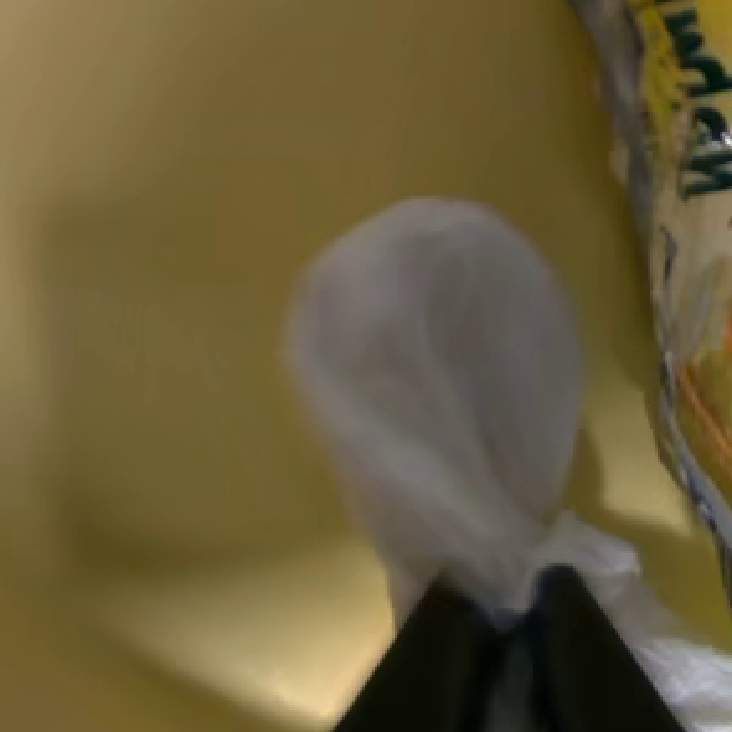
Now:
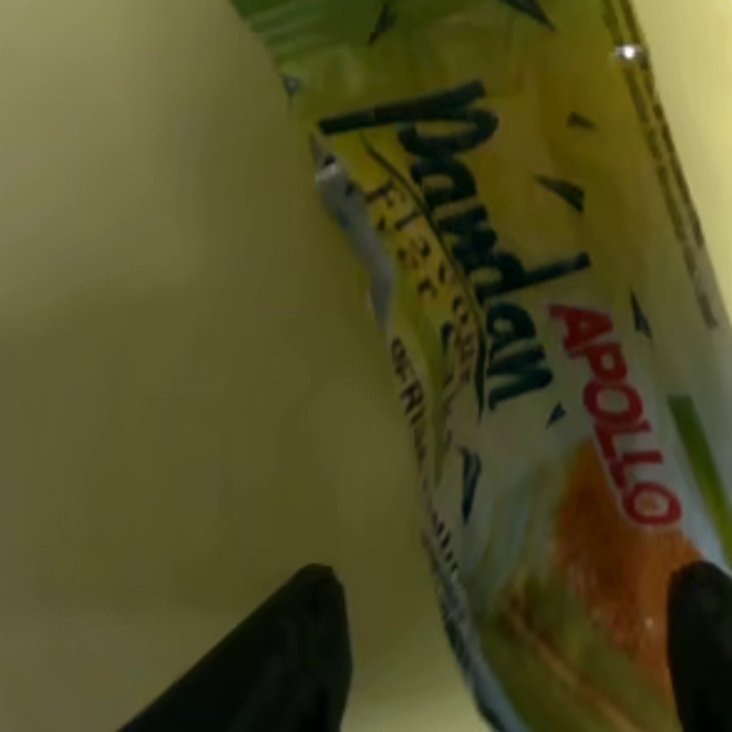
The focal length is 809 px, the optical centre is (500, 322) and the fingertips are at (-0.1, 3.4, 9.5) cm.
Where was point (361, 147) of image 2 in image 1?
out of view
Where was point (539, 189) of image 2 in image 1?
out of view
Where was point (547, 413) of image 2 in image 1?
[730, 212]
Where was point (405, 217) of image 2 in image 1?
out of view
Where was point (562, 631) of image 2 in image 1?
[727, 410]
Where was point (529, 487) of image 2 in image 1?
[712, 276]
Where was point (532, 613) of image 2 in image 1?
[705, 389]
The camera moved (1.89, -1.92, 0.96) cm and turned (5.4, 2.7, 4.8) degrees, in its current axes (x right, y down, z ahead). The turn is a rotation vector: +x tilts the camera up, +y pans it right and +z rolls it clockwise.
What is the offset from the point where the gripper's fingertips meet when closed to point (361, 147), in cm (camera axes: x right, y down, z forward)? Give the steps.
Same point in image 1: out of view, so can't triangulate
Depth: about 9.3 cm
Right of the camera = (x - centre x) * depth / focal length = (361 - 500) * 9.3 / 809 = -1.6 cm
Down from the camera = (y - centre y) * depth / focal length = (147 - 322) * 9.3 / 809 = -2.0 cm
From the fingertips = (right, down, depth) - fingertips = (-1.6, -2.0, 9.3) - (-0.1, 3.4, 9.5) = (-1.5, -5.4, -0.2) cm
Between the fingers? no
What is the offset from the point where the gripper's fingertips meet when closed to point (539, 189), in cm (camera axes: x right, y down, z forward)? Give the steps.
Same point in image 1: out of view, so can't triangulate
Depth: about 9.6 cm
Right of the camera = (x - centre x) * depth / focal length = (539 - 500) * 9.6 / 809 = 0.5 cm
Down from the camera = (y - centre y) * depth / focal length = (189 - 322) * 9.6 / 809 = -1.6 cm
From the fingertips = (right, down, depth) - fingertips = (0.5, -1.6, 9.6) - (-0.1, 3.4, 9.5) = (0.6, -5.0, 0.1) cm
Between the fingers? no
